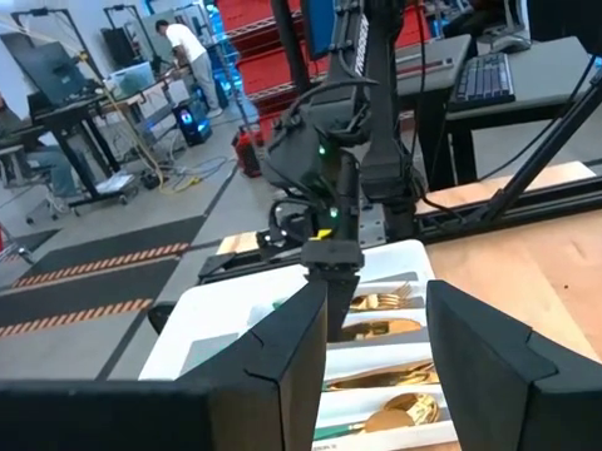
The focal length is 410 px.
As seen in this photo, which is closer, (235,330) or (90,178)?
(235,330)

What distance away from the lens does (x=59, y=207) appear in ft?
14.219

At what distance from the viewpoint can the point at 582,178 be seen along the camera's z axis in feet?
2.148

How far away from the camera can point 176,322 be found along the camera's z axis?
0.622 meters

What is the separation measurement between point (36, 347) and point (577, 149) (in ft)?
10.975

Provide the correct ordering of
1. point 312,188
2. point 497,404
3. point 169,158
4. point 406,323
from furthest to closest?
point 169,158, point 406,323, point 312,188, point 497,404

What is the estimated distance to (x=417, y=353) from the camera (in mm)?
458

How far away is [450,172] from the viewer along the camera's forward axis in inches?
41.34

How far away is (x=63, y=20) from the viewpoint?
462.8 cm

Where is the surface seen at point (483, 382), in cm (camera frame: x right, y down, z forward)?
(3.3, 2.9, 7.0)

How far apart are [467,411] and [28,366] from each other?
277.8 cm

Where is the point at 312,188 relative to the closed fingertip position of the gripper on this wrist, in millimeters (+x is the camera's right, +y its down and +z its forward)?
(-9, -56, 294)

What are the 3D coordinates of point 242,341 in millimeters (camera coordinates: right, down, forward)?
(-10, 20, 71)

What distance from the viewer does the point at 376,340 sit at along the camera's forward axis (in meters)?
0.494

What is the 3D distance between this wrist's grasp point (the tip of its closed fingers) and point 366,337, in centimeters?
41.8

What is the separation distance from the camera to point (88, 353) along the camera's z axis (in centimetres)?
223.3

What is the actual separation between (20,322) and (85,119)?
204.9 centimetres

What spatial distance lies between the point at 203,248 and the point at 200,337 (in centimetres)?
225.8

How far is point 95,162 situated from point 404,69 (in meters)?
4.038

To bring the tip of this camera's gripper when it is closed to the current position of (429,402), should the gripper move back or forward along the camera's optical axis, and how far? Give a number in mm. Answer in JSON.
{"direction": "forward", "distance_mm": 274}

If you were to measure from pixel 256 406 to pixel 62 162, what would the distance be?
481.2cm

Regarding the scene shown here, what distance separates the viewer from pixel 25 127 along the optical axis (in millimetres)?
3954

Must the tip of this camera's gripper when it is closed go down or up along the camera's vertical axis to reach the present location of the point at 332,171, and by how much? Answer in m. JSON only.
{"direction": "up", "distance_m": 0.075}

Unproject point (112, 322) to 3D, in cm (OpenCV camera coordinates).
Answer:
(-105.8, 55.1, 240.4)

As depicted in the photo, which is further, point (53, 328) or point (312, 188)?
point (53, 328)

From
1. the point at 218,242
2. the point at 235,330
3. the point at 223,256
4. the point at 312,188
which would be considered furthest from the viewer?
the point at 218,242

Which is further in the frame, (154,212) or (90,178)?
(90,178)
